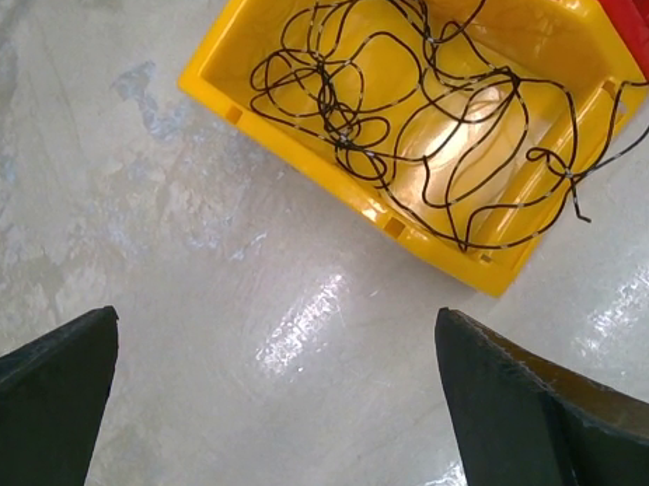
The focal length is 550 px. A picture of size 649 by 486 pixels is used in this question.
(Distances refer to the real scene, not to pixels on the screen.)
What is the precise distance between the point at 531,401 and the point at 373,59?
0.251m

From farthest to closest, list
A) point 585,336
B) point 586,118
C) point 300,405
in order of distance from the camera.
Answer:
point 300,405 → point 585,336 → point 586,118

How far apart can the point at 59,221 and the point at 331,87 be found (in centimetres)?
20.1

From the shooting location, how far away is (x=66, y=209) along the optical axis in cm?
35.5

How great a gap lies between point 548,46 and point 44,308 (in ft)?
1.103

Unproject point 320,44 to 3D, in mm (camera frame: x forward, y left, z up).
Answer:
(304, 3, 112)

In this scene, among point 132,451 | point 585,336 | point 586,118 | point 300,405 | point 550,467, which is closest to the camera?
point 550,467

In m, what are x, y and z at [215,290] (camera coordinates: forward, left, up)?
(0.330, 0.066, -0.029)

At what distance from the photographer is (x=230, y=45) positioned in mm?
254

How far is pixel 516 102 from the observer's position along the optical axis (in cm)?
28.8

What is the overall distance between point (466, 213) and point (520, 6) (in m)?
0.106

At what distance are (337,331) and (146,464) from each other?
150 millimetres

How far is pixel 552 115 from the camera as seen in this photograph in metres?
0.283

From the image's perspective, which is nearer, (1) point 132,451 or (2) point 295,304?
(2) point 295,304

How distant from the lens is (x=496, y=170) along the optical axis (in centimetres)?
28.7

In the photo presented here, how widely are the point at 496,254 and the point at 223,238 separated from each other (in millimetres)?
160

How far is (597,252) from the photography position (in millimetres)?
282

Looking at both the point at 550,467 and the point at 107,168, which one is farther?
the point at 107,168

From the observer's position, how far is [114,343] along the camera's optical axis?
0.477 feet

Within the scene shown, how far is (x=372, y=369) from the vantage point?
0.308m

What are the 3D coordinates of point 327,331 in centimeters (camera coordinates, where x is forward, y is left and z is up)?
(31.4, -0.1, -5.0)

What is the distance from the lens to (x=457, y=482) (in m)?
0.296

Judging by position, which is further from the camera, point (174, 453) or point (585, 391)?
point (174, 453)
